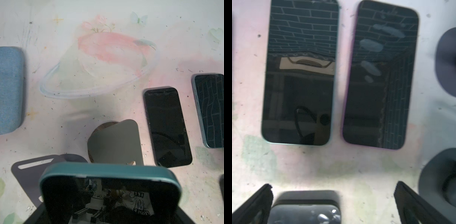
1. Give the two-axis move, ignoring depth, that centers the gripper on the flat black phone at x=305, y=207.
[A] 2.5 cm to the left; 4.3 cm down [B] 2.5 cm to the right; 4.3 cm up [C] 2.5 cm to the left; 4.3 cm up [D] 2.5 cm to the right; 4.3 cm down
A
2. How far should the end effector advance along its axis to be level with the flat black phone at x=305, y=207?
1.2 cm.
